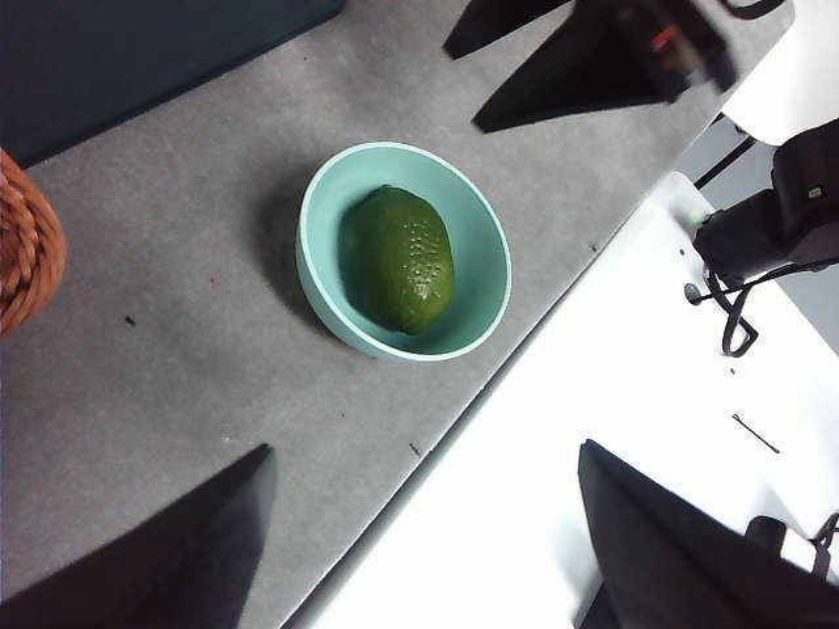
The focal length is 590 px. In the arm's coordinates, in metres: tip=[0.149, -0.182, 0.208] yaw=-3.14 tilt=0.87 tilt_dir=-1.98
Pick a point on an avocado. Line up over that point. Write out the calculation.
Avocado: pixel (396, 257)
Going straight down, the gripper lands at: (259, 526)
Offset right in the picture: about 0.043 m
Offset up in the picture: about 0.125 m
Picture right, in the arm's axes = (cos(yaw), sin(yaw)) = (cos(-3.14), sin(-3.14)) = (-1.000, -0.002)
Picture up, in the arm's axes = (-sin(yaw), cos(yaw)) = (0.002, -1.000)
Move = offset right * picture right + offset up * picture up = 0.043 * (-1.000, -0.002) + 0.125 * (0.002, -1.000) = (-0.043, -0.125) m
Goal = tip + move = (0.149, -0.182) + (-0.043, -0.125) = (0.106, -0.307) m
Distance to move = sqrt((-0.043)^2 + (-0.125)^2) = 0.132 m
Lined up before moving (within 0.02 m)? 0.132 >= 0.02, so no
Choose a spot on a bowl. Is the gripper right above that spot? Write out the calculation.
Bowl: pixel (329, 197)
Going straight down, the gripper lands at: (259, 526)
Offset right in the picture: about 0.011 m
Offset up in the picture: about 0.164 m
Picture right, in the arm's axes = (cos(yaw), sin(yaw)) = (cos(-3.14), sin(-3.14)) = (-1.000, -0.002)
Picture up, in the arm's axes = (-sin(yaw), cos(yaw)) = (0.002, -1.000)
Move = offset right * picture right + offset up * picture up = 0.011 * (-1.000, -0.002) + 0.164 * (0.002, -1.000) = (-0.011, -0.164) m
Goal = tip + move = (0.149, -0.182) + (-0.011, -0.164) = (0.138, -0.346) m
Distance to move = sqrt((-0.011)^2 + (-0.164)^2) = 0.164 m
Lined up (within 0.02 m)? 0.164 >= 0.02, so no
